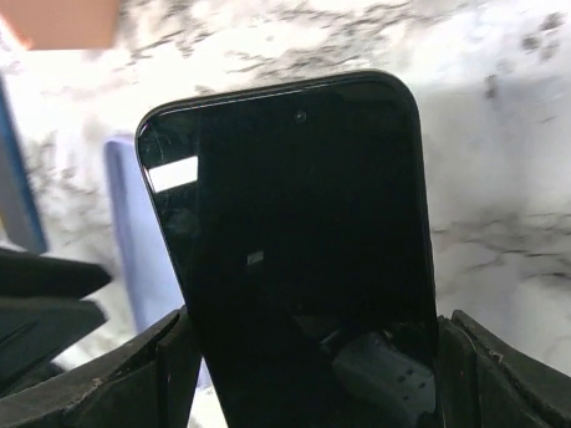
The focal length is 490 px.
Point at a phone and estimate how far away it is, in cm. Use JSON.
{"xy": [287, 188], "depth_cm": 12.1}
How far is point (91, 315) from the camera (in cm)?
28.2
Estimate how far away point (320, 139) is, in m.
0.117
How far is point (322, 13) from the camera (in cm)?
17.7
